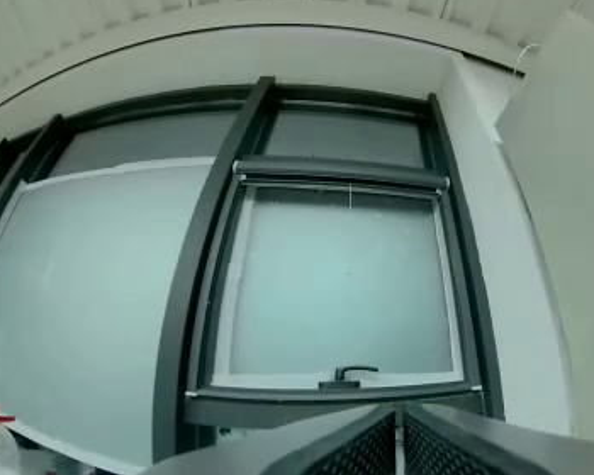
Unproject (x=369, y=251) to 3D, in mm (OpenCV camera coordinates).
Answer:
(247, 47, 878)

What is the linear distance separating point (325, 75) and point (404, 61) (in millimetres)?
424

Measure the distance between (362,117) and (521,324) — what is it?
53.17 inches

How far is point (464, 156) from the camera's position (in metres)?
0.88

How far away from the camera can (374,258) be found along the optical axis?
86.2 cm

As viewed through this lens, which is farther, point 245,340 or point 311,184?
point 311,184

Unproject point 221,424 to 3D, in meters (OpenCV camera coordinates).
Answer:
(-0.233, 0.469, 0.597)

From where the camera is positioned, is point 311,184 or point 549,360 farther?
point 311,184

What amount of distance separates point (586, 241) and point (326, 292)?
2.336 feet

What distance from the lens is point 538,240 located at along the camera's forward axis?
0.43m

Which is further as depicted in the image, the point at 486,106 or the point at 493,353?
the point at 486,106

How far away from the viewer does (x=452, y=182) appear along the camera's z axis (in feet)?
2.91

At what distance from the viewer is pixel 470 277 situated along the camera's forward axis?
666 mm

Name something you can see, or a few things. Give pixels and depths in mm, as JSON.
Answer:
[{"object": "screen", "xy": [341, 289], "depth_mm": 816}]

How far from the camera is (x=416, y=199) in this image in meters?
0.98

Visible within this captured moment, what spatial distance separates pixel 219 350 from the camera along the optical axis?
2.484ft

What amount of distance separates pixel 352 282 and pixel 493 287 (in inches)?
17.90

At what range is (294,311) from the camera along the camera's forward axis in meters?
0.80
